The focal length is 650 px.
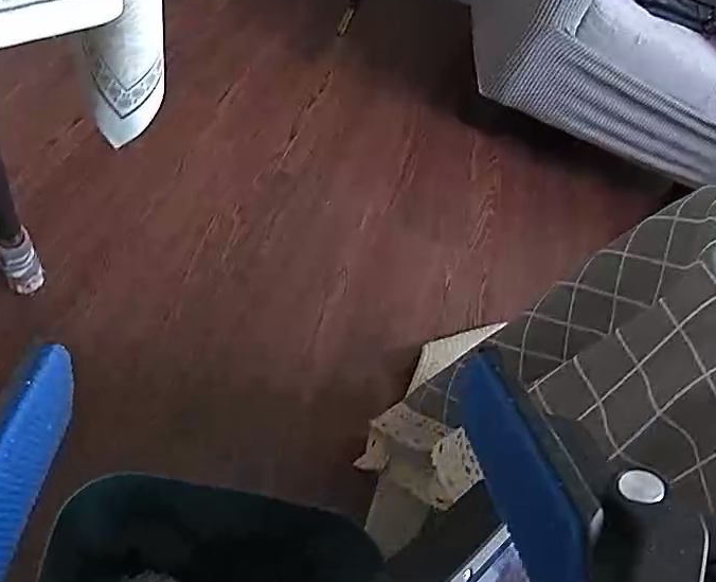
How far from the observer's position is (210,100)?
1.062 meters

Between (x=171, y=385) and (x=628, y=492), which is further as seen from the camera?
(x=171, y=385)

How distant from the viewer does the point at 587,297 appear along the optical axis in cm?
49.7

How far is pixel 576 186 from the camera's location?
1302 millimetres

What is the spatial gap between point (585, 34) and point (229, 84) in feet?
2.127

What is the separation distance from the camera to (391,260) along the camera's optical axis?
3.241ft

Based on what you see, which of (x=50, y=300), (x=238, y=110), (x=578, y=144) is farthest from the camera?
(x=578, y=144)

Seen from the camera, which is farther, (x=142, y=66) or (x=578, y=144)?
(x=578, y=144)

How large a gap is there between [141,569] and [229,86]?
2.744ft

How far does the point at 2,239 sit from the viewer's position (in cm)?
64.9

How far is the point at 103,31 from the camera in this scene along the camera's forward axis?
0.453m

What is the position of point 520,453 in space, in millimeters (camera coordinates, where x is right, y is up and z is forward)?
(26, -26, 99)

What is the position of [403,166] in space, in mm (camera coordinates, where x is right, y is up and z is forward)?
(81, 216, 1137)

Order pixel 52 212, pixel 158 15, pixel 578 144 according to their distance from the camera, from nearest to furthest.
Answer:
pixel 158 15
pixel 52 212
pixel 578 144

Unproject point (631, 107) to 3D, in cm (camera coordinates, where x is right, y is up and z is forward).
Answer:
(53.4, 32.6, 113.5)

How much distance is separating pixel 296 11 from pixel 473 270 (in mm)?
729

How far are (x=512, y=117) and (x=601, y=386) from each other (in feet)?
3.669

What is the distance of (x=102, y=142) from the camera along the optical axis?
917mm

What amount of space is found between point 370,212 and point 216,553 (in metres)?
0.631

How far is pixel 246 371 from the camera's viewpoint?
79.0cm

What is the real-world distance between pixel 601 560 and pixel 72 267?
2.635ft

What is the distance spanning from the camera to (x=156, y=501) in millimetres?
429

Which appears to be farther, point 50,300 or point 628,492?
point 50,300
